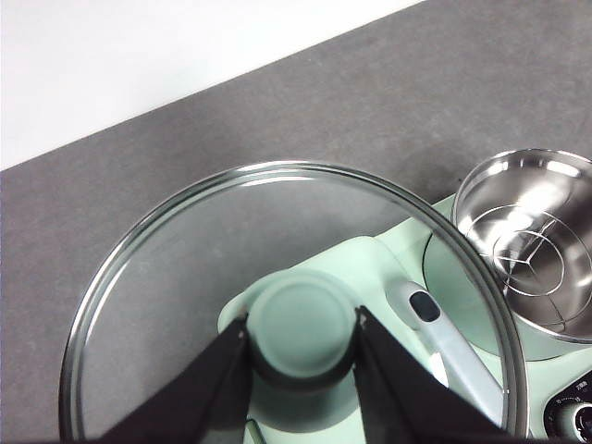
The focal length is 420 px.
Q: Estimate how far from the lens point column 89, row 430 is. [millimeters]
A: 355mm
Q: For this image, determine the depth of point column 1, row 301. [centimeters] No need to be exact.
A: 44cm
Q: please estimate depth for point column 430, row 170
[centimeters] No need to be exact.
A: 51cm
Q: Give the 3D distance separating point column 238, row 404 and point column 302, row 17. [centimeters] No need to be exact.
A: 56cm
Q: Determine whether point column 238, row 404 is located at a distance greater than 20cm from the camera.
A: No
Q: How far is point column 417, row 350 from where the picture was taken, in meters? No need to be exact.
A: 0.33m
